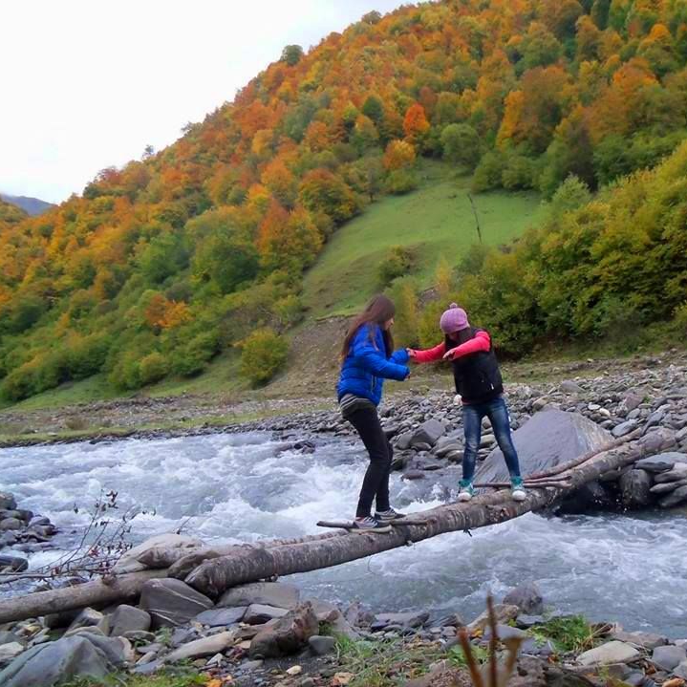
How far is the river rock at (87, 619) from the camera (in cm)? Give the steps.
Endpoints: (69, 625), (104, 620)
True size ≈ 32.5 cm
Apparent size = √((104 - 69)² + (625 - 620)²) = 35 px
Focal length ≈ 700 px
Depth = focal length · true size / apparent size = 700 · 32.5 / 35 = 650.0 cm
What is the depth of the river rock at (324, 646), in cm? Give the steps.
Endpoints: (308, 645), (336, 645)
True size ≈ 22.1 cm
Apparent size = 336 - 308 = 28 px
Depth = focal length · true size / apparent size = 700 · 22.1 / 28 = 552.5 cm
